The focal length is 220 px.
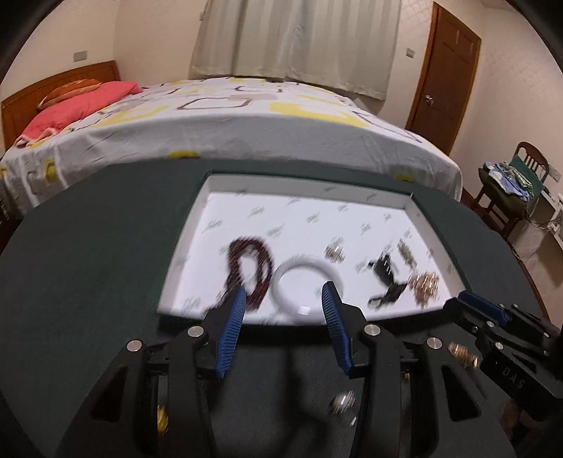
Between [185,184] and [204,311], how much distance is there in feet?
0.796

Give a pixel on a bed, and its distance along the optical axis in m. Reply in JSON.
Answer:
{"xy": [211, 120], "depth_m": 0.416}

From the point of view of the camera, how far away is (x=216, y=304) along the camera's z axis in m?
0.179

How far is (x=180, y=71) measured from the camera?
1269 millimetres

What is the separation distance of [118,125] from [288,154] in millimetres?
466

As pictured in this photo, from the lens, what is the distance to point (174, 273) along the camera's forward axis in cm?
17.9

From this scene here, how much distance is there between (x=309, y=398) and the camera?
130 mm

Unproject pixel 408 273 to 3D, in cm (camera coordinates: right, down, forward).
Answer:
(15.4, 4.7, 23.3)

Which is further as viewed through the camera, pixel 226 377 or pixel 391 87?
pixel 391 87

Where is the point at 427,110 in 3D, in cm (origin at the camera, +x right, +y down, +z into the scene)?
(146.8, -127.9, 156.7)

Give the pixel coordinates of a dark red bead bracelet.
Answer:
(250, 262)

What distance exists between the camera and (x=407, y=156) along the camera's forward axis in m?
0.482

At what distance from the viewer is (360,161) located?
48.1 cm

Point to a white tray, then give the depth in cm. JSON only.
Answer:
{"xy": [310, 192], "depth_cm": 31.0}

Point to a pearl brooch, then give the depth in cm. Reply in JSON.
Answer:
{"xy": [334, 252], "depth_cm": 24.3}

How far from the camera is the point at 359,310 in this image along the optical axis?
3.58 inches

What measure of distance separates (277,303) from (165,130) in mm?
469

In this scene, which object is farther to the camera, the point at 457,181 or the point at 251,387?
the point at 457,181

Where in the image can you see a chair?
(505, 202)

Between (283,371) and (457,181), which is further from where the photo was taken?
(457,181)

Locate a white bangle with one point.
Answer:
(304, 278)

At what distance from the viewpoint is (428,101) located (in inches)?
58.59

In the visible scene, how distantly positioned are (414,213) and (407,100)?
2040 mm
